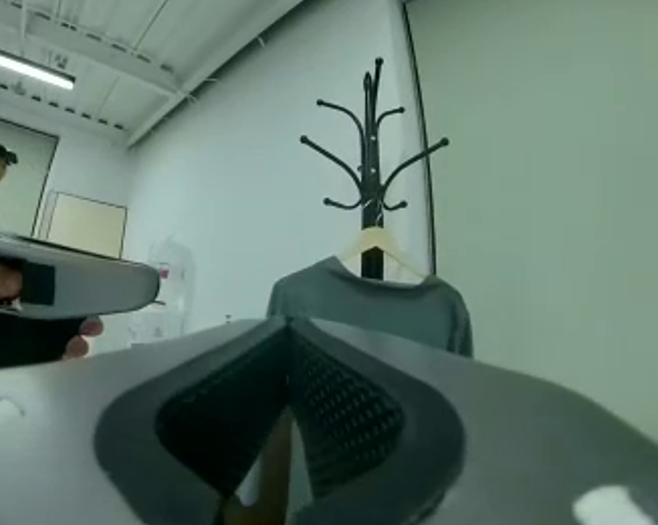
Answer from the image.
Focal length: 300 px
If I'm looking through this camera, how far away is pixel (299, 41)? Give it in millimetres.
about 1481 mm
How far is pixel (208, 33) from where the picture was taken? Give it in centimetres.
about 180.6 cm
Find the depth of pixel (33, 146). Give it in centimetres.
about 279.6 cm
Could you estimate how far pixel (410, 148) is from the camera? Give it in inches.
about 43.0 in
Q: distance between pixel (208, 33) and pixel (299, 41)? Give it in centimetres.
about 95.9 cm
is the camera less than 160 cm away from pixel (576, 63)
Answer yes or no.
yes
